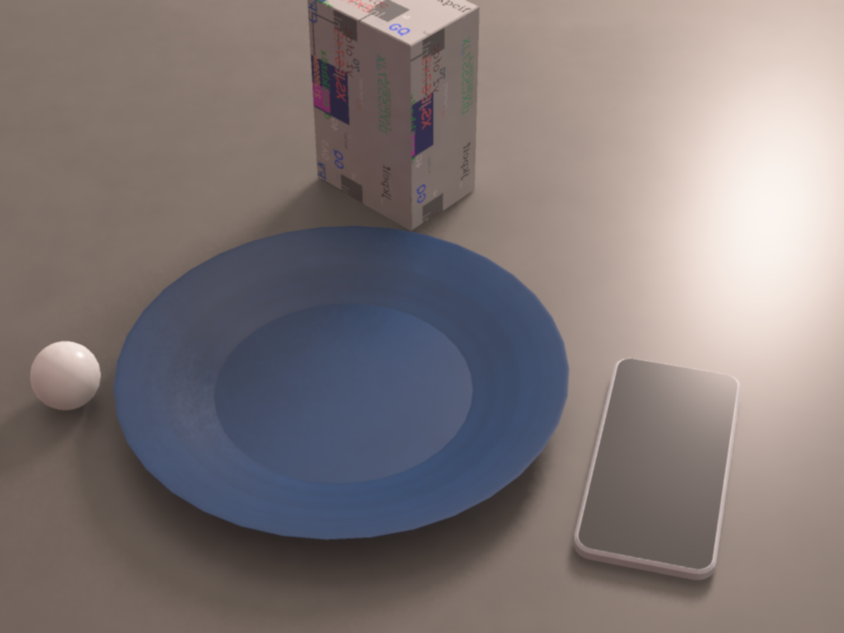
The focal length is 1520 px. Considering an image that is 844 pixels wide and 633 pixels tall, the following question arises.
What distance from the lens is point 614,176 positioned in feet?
3.501

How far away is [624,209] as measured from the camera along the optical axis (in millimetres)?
1038

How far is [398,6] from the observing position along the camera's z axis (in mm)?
960

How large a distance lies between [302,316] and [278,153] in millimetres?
184

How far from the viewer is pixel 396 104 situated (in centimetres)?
96.3

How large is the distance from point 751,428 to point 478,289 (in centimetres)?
18.9

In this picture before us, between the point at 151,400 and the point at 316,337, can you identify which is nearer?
the point at 151,400

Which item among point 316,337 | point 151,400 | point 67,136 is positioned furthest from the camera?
point 67,136

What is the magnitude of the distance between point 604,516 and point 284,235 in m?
0.294

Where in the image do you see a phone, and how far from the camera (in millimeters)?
(660, 470), 846 millimeters

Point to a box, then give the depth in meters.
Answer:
(396, 102), 0.962 meters

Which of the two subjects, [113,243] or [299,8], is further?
[299,8]

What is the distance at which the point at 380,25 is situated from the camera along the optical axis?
942mm

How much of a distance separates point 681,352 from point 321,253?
23.7 centimetres

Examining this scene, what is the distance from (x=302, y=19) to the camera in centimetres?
122.9

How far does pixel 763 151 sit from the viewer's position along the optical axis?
109.0cm

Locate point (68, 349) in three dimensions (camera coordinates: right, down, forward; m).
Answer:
(-0.203, 0.019, 0.875)

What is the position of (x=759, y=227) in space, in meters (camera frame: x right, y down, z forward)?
(0.227, -0.060, 1.023)

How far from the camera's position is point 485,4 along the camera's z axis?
1.247m
